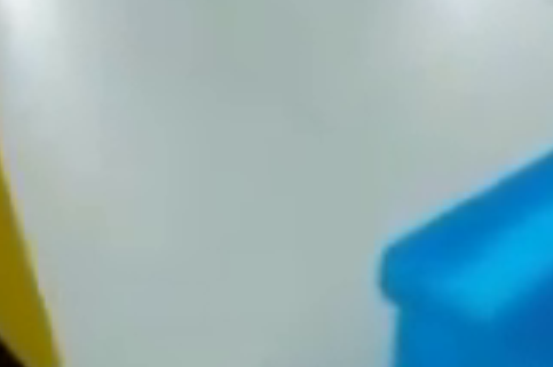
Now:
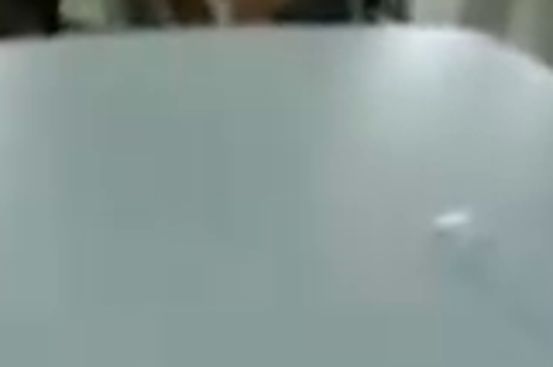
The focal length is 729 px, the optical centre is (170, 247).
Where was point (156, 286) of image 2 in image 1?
[298, 74]
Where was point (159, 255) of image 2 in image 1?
[293, 50]
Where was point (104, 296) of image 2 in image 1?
[247, 91]
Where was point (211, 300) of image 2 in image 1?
[359, 76]
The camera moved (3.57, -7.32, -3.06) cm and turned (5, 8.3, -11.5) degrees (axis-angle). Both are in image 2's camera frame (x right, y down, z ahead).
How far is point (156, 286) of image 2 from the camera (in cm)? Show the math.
In image 1: (298, 74)
Lens distortion: too large to triangulate
Depth by eye ≈ 42.6 cm
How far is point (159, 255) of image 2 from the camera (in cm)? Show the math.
In image 1: (293, 50)
Lens distortion: too large to triangulate
Depth by eye ≈ 45.2 cm
